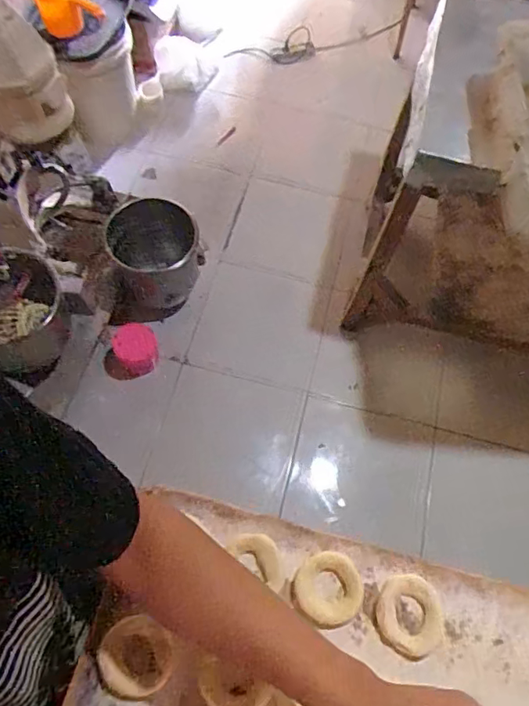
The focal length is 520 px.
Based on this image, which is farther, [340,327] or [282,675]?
[340,327]

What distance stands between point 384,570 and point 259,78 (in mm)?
2021

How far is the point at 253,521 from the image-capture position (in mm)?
527

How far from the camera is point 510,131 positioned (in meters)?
1.075

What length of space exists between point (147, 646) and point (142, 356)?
4.040ft

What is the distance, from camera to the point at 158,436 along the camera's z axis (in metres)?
1.709

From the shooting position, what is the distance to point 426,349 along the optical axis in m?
1.625

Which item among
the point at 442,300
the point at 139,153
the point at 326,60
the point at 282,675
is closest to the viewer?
the point at 282,675

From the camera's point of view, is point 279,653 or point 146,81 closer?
point 279,653

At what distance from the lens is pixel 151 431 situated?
1.714 meters

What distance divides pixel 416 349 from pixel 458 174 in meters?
0.616

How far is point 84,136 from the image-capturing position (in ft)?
6.226

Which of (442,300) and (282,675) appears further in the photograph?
(442,300)

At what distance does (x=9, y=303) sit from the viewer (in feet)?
4.401

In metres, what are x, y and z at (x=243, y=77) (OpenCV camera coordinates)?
(-0.081, -1.070, 2.033)

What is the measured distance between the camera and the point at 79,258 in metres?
1.576

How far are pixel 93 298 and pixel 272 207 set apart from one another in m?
0.754

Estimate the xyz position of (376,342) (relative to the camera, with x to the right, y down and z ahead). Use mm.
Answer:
(355, -35, 1654)

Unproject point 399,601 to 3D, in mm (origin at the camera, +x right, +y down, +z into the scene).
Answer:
(130, 239, 499)

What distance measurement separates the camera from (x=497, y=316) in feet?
5.263

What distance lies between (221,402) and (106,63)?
47.12 inches

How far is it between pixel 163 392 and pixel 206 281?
0.411 metres

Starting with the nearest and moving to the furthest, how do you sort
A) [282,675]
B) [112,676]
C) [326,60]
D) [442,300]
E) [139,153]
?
[282,675], [112,676], [442,300], [139,153], [326,60]
